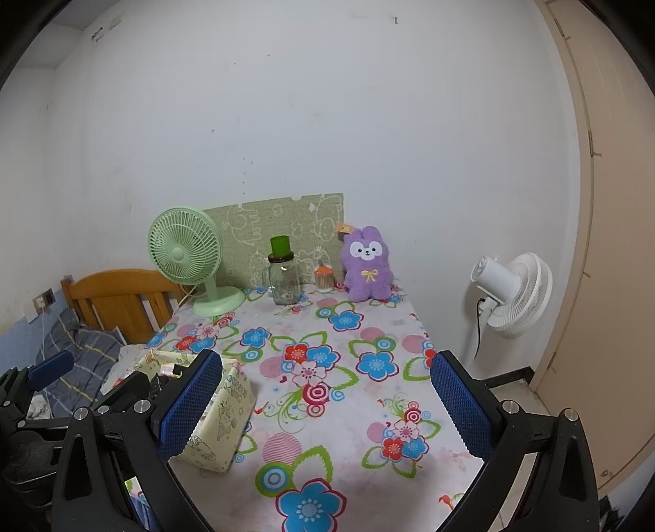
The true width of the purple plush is 4.8 inches.
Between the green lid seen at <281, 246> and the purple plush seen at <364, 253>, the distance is 9.1 inches.
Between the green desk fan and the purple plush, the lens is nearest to the green desk fan.
